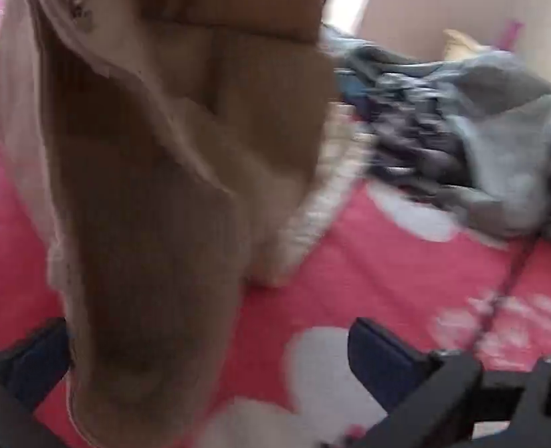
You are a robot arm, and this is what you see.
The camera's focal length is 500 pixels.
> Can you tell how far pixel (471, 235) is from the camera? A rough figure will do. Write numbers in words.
Nineteen inches.
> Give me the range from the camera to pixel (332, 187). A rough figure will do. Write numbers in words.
Seventeen inches.
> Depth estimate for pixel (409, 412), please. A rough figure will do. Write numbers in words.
Three inches.
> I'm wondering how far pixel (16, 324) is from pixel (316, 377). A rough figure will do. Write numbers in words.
Six inches.
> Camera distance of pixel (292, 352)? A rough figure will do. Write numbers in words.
Ten inches.
